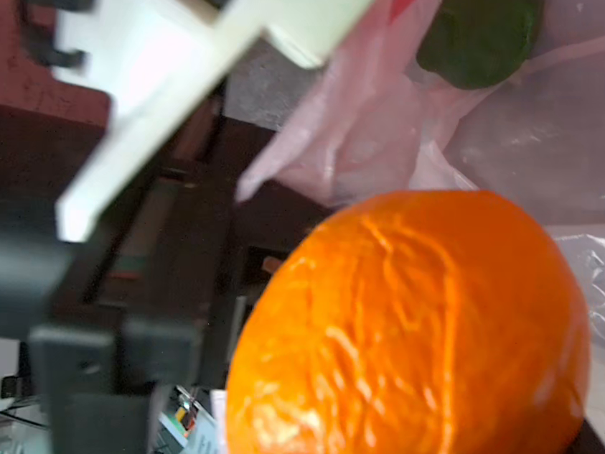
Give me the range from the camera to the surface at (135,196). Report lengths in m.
Roughly 0.129 metres.
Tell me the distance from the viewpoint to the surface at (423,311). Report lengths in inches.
Roughly 2.6 inches.
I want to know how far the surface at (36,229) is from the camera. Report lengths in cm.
Roughly 13.6 centimetres.
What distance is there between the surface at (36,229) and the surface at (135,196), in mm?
Roughly 25 millimetres.
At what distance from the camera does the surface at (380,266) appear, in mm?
Roughly 69 millimetres.
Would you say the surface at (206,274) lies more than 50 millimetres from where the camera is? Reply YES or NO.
YES.
